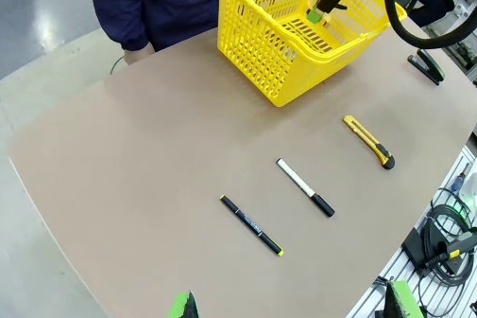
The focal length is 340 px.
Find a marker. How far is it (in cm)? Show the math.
Pixel: (313, 195)
Endpoints: (277, 159), (332, 214)
Size in pixels = √((332 - 277)² + (214 - 159)²) = 78 px
Real size ≈ 13.7 cm
Distance from the camera = focal length × real size / size in pixels = 340 × 13.7 / 78 = 59.7 cm
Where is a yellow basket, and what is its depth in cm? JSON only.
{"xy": [283, 52], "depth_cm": 51.6}
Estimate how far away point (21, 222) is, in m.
1.180
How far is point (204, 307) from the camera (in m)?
0.473
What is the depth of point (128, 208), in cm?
49.2
